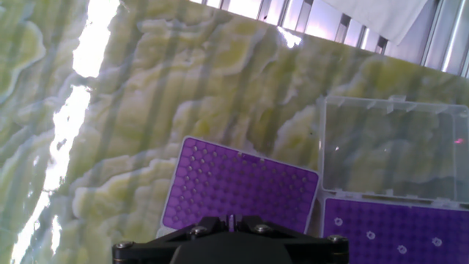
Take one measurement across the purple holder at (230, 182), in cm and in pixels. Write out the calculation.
True span ≈ 12.2 cm
Opposite edges: (173, 180), (309, 218)
Apparent span = √((309 - 173)² + (218 - 180)²) = 141 px
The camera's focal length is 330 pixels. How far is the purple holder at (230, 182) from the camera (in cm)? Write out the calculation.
Depth = focal length · true span / apparent span = 330 · 12.2 / 141 = 28.6 cm
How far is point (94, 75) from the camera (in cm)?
34.0
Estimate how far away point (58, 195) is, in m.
0.342
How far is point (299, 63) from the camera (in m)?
0.327
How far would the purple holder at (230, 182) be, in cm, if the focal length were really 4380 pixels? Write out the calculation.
Depth = focal length · true span / apparent span = 4380 · 12.2 / 141 = 379.0 cm
